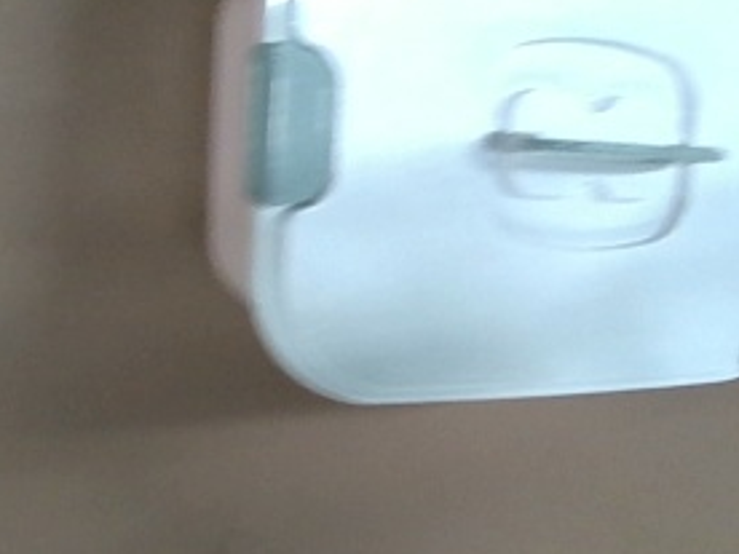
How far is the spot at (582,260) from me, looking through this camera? 19.5 inches
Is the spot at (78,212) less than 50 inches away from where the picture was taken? yes
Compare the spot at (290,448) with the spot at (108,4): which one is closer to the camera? the spot at (108,4)
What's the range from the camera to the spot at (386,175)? 17.3 inches
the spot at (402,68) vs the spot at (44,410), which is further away the spot at (44,410)
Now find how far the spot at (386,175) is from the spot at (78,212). 7.2 inches
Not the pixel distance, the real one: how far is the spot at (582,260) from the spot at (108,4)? 10.6 inches
